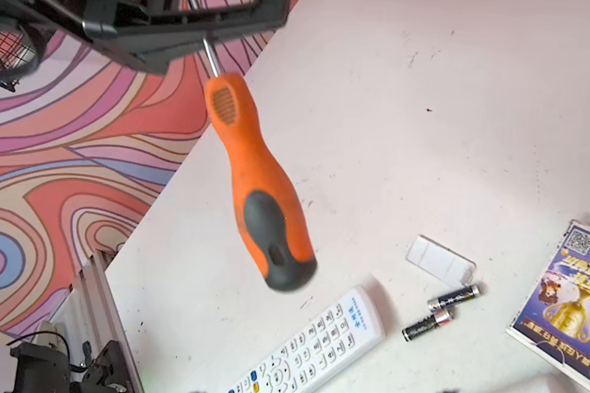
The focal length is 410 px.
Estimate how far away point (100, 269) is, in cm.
69.2
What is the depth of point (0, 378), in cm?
39.0
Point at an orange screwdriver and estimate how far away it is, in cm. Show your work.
Pixel: (271, 220)
Endpoints: (232, 75), (289, 291)
Size in the image = sqrt((289 - 232)^2 + (291 - 75)^2) = 223 px
Real size ≈ 9.4 cm
Distance from the camera = focal length * real size / size in the image = 410 * 9.4 / 223 = 17.3 cm
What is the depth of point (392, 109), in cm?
47.1
